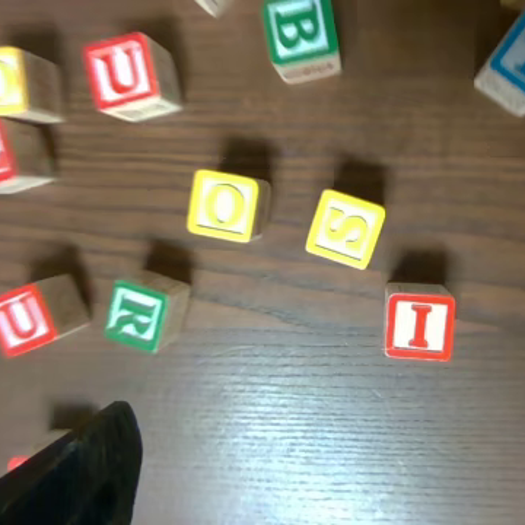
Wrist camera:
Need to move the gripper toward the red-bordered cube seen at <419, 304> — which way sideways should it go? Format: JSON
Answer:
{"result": "right"}
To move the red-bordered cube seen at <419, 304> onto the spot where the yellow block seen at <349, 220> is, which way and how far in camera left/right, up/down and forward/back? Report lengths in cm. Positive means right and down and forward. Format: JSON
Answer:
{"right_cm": -3.2, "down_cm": -3.8, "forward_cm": -0.2}
